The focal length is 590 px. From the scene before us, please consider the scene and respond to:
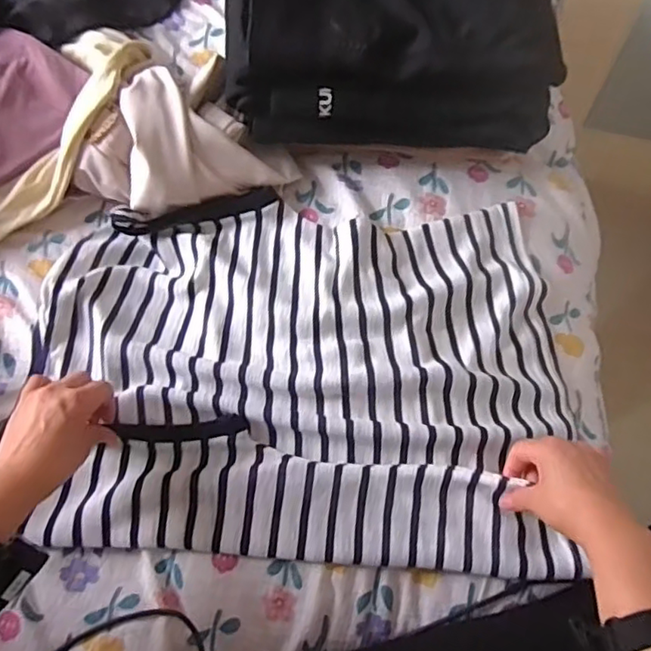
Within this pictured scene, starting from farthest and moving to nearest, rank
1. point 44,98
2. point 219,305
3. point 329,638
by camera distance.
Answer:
point 44,98
point 219,305
point 329,638

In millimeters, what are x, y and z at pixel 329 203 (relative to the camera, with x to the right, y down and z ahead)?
(4, -135, 673)

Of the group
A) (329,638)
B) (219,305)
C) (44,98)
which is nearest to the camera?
(329,638)

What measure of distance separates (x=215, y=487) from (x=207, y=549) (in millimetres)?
56

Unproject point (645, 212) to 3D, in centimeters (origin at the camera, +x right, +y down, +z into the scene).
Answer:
(76.9, -26.9, 146.9)

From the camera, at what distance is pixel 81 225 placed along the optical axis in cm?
67.0

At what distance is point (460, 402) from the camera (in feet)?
1.90

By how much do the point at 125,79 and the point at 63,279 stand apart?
0.736ft

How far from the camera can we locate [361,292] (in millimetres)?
609

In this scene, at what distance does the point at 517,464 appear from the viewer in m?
0.53

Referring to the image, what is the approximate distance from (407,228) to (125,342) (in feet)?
1.06

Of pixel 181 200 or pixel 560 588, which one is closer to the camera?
pixel 560 588

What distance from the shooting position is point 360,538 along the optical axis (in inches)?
21.02

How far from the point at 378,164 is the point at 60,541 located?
52.1 centimetres

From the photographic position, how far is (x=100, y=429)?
1.832ft

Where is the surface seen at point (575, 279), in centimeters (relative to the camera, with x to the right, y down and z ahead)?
(27.8, -5.0, 67.2)

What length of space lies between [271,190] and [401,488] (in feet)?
1.12

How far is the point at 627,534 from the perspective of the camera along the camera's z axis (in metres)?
0.42

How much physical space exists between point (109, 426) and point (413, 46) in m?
0.46

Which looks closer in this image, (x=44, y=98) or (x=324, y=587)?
(x=324, y=587)

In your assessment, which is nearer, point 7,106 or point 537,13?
point 537,13

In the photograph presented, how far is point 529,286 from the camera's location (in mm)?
623

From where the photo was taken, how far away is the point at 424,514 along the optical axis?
0.54 m
